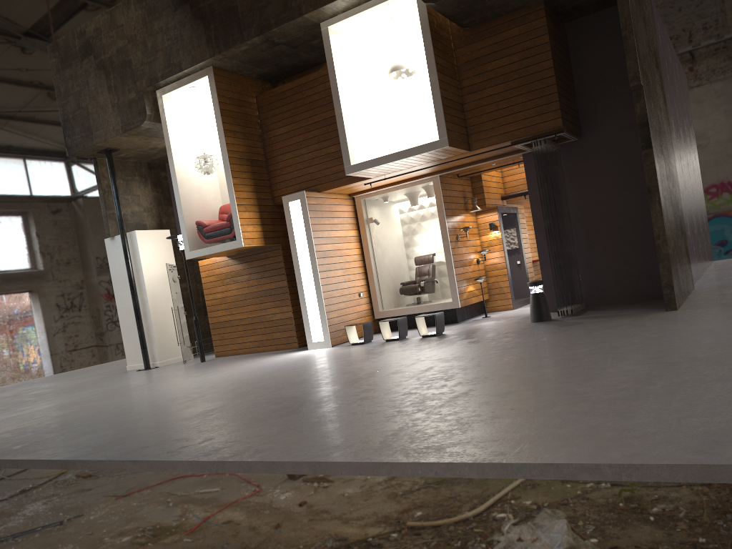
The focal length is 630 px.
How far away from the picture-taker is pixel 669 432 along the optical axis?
3.57 metres

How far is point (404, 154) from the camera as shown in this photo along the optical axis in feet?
34.7

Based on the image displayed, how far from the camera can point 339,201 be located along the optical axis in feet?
43.5

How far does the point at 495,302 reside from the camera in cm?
1415

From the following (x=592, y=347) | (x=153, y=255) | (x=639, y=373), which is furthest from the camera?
(x=153, y=255)

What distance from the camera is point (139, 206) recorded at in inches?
618

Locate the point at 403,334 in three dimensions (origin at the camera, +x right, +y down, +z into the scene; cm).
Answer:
(69, 51, 1158)

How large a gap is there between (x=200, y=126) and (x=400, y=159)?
5448mm

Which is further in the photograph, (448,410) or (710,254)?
(710,254)

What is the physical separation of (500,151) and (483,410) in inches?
299

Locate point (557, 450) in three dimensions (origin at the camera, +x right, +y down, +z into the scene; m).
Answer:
(1.08, 0.82, 3.59)

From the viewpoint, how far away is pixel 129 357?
15.2 metres

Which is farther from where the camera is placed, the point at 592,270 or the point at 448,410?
the point at 592,270

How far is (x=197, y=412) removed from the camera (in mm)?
7101

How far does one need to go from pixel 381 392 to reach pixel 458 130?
5.86 m

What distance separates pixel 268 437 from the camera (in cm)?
522

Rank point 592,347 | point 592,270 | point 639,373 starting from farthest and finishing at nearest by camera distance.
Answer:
point 592,270, point 592,347, point 639,373

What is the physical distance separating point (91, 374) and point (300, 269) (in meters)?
7.20

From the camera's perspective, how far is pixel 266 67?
1278 cm

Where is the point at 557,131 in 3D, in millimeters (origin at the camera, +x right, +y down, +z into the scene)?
(3131, -2855, 10329)

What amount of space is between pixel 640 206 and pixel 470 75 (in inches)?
146

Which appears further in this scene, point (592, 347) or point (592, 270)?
point (592, 270)

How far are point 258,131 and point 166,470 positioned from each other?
9.53 m
